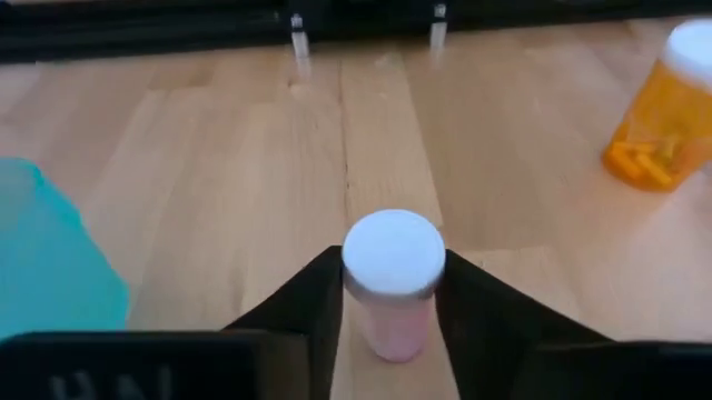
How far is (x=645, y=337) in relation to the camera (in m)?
0.138

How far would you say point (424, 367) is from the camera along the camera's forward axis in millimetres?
135

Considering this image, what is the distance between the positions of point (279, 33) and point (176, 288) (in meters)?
0.219

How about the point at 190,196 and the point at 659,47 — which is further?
the point at 659,47

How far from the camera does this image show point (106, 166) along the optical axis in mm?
214

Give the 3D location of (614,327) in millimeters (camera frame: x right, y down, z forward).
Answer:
(101, 49, 141)

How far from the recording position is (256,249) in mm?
172

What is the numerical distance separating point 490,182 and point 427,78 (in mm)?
104

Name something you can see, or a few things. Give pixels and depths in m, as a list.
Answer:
- small medicine bottle (392, 255): 0.099 m

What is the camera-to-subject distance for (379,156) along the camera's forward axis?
0.208 m

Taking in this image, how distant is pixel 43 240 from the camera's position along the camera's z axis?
0.108 metres

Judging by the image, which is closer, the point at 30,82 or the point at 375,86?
the point at 375,86

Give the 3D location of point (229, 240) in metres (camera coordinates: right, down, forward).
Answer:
(-0.064, 0.018, 0.176)

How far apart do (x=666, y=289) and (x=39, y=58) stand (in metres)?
0.445

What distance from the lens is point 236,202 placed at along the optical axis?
19.1cm

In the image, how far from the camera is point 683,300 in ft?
0.481

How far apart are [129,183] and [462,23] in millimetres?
269

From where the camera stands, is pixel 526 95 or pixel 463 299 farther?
pixel 526 95
